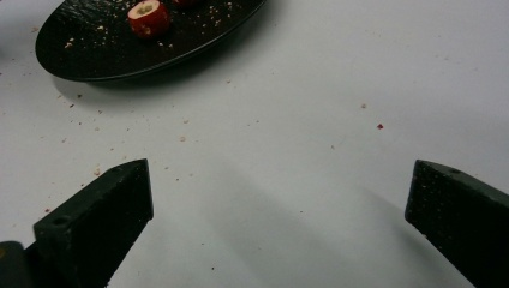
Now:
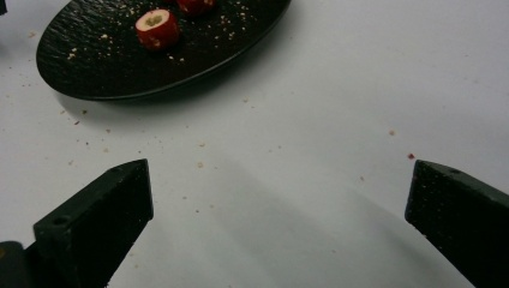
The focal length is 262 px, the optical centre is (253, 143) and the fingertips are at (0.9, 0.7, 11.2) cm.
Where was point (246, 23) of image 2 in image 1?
[232, 11]
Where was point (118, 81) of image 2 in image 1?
[110, 65]
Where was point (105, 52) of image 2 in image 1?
[100, 41]
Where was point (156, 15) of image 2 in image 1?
[147, 5]
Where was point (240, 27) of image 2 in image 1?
[226, 14]
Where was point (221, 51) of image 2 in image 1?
[207, 36]
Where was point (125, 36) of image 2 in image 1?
[120, 27]
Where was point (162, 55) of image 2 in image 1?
[153, 43]
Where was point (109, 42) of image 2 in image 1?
[105, 33]
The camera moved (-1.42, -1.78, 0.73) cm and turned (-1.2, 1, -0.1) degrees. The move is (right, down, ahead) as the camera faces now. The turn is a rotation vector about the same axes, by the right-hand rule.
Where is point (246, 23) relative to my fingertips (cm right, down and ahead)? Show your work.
Same point in image 1: (232, 11)
Lens distortion: small
With the camera's turn undone = (232, 11) rotated by (1.2, -1, 0.1) degrees = (227, 4)
Parallax in x = 227 − 246 = -19 px
Pixels from centre = 227 − 253 = -26 px
Depth = (focal length × move right − pixels from centre × move ahead) / parallax = (262 × (-1.42) − (-26) × 0.73) / (-19) = (-372.04 − (-18.98)) / (-19) = -353.06 / (-19) = 18.6 cm
Right of the camera = (x − centre x) × depth / focal length = (246 − 253) × 18.6 / 262 = -0.5 cm
Down from the camera = (y − centre y) × depth / focal length = (23 − 143) × 18.6 / 262 = -8.5 cm
From the fingertips = (right, down, depth) − fingertips = (-0.5, -8.5, 18.6) − (0.9, 0.7, 11.2) = (-1.4, -9.2, 7.4) cm
Between the fingers? no
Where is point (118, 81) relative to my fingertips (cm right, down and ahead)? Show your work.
Same point in image 1: (110, 65)
Lens distortion: small
With the camera's turn undone = (110, 65) rotated by (1.2, -1, 0.1) degrees = (103, 58)
Parallax in y = 58 − 81 = -23 px
Pixels from centre = 58 − 143 = -85 px
Depth = (focal length × move down − pixels from centre × move ahead) / parallax = (262 × (-1.78) − (-85) × 0.73) / (-23) = (-466.36 − (-62.05)) / (-23) = -404.31 / (-23) = 17.6 cm
Right of the camera ≈ -9.2 cm
Down from the camera ≈ -4.3 cm
From the fingertips = (right, down, depth) − fingertips = (-9.2, -4.3, 17.6) − (0.9, 0.7, 11.2) = (-10.1, -5.0, 6.4) cm
Between the fingers? no
